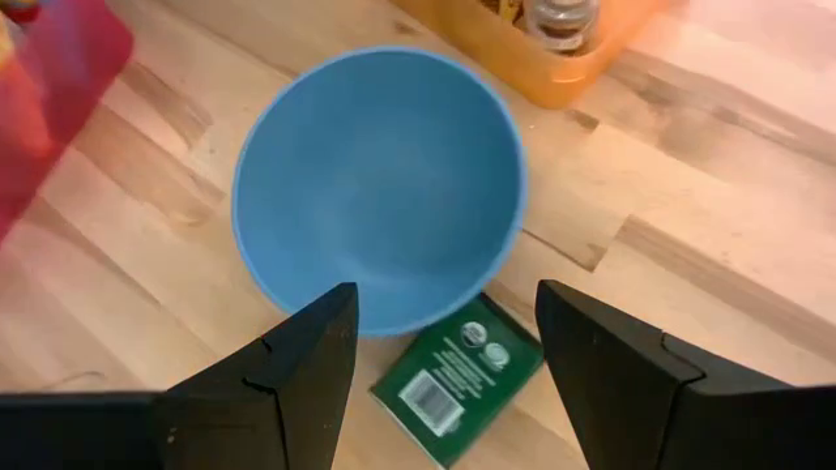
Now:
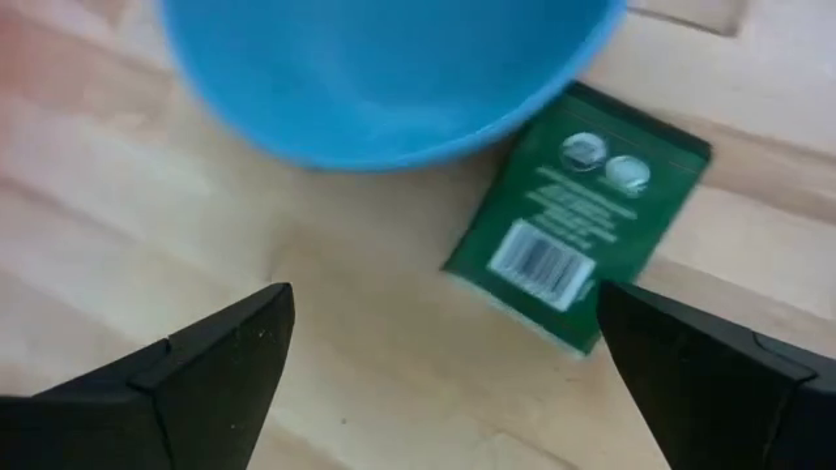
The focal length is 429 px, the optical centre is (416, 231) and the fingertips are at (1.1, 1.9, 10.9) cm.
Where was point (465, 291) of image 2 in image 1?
[380, 408]
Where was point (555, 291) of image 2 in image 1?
[436, 423]
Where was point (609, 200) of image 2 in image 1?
[482, 370]
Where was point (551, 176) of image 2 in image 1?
[451, 345]
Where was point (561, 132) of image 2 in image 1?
[463, 318]
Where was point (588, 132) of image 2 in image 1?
[478, 322]
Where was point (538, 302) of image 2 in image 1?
[424, 426]
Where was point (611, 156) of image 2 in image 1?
[489, 341]
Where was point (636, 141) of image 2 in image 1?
[505, 336]
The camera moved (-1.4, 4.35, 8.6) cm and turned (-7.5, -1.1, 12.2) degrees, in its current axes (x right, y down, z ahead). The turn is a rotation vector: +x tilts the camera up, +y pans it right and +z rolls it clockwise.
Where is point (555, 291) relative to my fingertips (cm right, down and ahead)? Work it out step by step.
Match in image 1: (436, 423)
Lens distortion: small
Corrected for the turn = (436, 423) rotated by (7.5, 1.1, -12.2) degrees = (476, 351)
Shift in x = 476 - 555 = -79 px
Pixels from centre = 476 - 416 = 60 px
Depth = (focal length * move right - pixels from centre * move ahead) / shift = (429 * (-1.4) - 60 * 8.6) / (-79) = (-600.6 - 516) / (-79) = -1116.6 / (-79) = 14.1 cm
Right of the camera = (x - centre x) * depth / focal length = (555 - 416) * 14.1 / 429 = 4.6 cm
Down from the camera = (y - centre y) * depth / focal length = (291 - 231) * 14.1 / 429 = 2.0 cm
From the fingertips = (right, down, depth) - fingertips = (4.6, 2.0, 14.1) - (1.1, 1.9, 10.9) = (3.5, 0.1, 3.2) cm
Between the fingers? no
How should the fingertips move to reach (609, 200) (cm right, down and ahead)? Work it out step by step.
Match in image 1: (482, 370)
Lens distortion: small
Corrected for the turn = (482, 370) rotated by (7.5, 1.1, -12.2) degrees = (510, 294)
Shift in x = 510 - 609 = -99 px
Pixels from centre = 510 - 416 = 94 px
Depth = (focal length * move right - pixels from centre * move ahead) / shift = (429 * (-1.4) - 94 * 8.6) / (-99) = (-600.6 - 808.4) / (-99) = -1409 / (-99) = 14.2 cm
Right of the camera = (x - centre x) * depth / focal length = (609 - 416) * 14.2 / 429 = 6.4 cm
Down from the camera = (y - centre y) * depth / focal length = (200 - 231) * 14.2 / 429 = -1.0 cm
From the fingertips = (right, down, depth) - fingertips = (6.4, -1.0, 14.2) - (1.1, 1.9, 10.9) = (5.3, -2.9, 3.3) cm
Between the fingers? no
